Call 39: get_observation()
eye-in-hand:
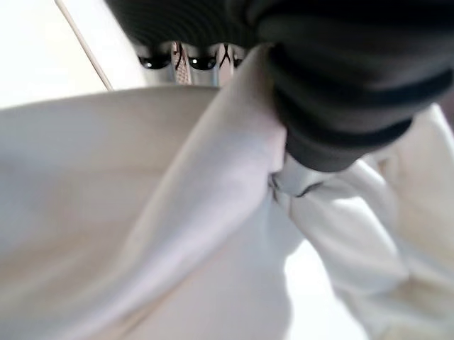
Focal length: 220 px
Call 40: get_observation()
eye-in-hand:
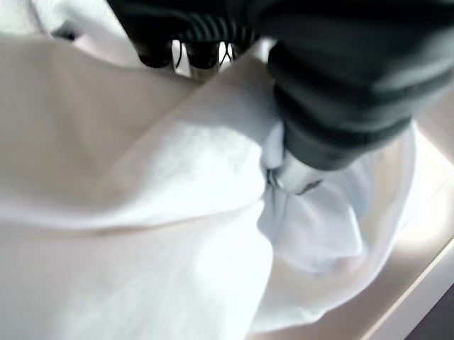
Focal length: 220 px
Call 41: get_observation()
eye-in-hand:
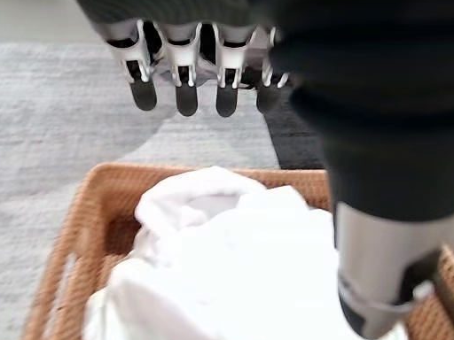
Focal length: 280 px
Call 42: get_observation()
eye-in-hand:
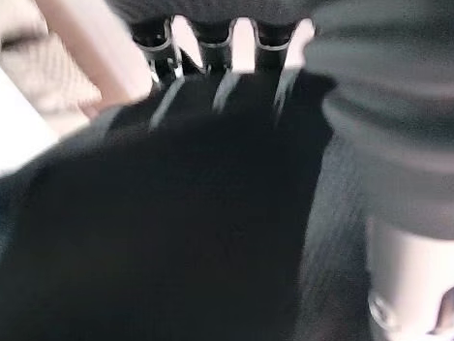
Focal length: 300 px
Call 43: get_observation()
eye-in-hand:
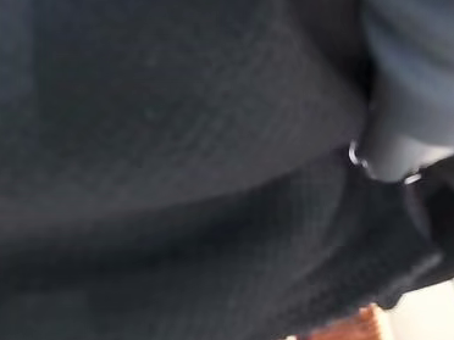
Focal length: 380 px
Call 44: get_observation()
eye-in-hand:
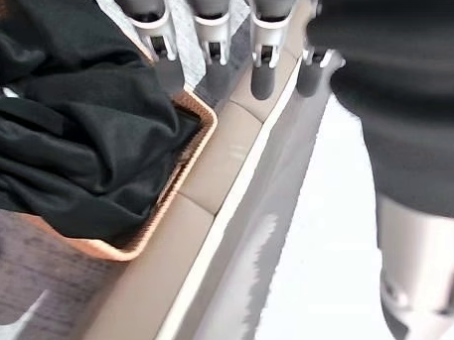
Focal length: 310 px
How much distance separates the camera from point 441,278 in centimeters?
10.1
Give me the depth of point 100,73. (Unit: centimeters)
46.9
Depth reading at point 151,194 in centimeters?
51.6
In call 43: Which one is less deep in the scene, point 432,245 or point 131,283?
point 131,283
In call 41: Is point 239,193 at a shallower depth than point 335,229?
No.
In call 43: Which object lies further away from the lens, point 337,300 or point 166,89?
point 337,300
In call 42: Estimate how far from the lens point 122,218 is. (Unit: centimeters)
7.8
